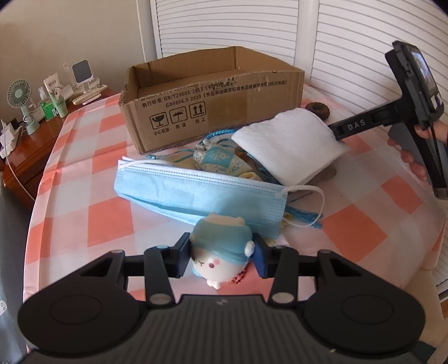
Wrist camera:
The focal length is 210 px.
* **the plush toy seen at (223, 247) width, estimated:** 4.5cm
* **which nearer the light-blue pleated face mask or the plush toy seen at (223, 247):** the plush toy
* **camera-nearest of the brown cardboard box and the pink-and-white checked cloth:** the pink-and-white checked cloth
